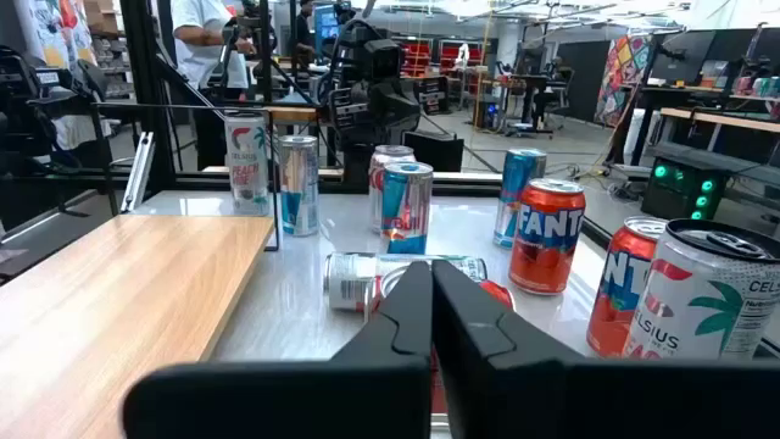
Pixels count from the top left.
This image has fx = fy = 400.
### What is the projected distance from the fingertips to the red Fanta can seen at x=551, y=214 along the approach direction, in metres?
0.288 m along the approach axis.

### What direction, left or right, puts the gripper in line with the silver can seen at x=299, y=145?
For the silver can seen at x=299, y=145, it's left.

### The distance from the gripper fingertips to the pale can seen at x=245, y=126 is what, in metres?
Estimated at 0.388 m.

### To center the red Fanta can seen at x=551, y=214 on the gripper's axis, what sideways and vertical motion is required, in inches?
Shift 6.1 in to the right and 3.2 in down.

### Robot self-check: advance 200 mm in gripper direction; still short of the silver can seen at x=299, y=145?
Yes

